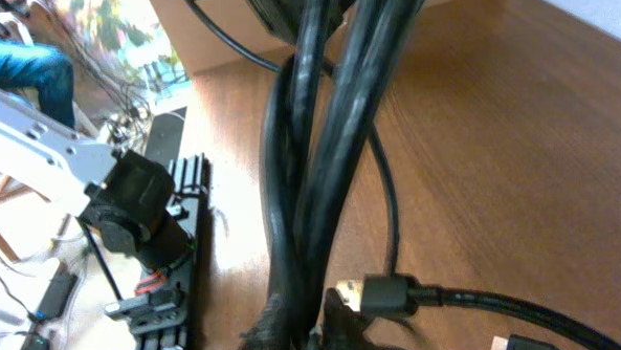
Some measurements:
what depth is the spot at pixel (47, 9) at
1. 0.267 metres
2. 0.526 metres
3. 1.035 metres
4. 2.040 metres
4.
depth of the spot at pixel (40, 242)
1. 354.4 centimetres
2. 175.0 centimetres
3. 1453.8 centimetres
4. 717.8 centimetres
2.
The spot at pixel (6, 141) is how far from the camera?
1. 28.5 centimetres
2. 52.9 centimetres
1.
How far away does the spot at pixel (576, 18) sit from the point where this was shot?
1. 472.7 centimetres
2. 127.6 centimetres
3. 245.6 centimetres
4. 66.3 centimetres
4.
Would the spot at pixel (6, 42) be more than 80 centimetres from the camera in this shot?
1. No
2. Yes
2.
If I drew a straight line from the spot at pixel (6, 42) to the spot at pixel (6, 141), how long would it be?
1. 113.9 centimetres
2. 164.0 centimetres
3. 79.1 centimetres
2.
